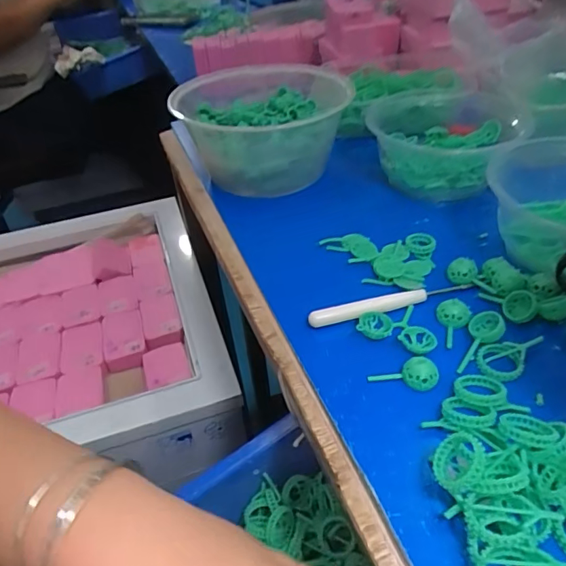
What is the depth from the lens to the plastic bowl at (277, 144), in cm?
47.1
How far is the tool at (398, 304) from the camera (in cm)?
32.5
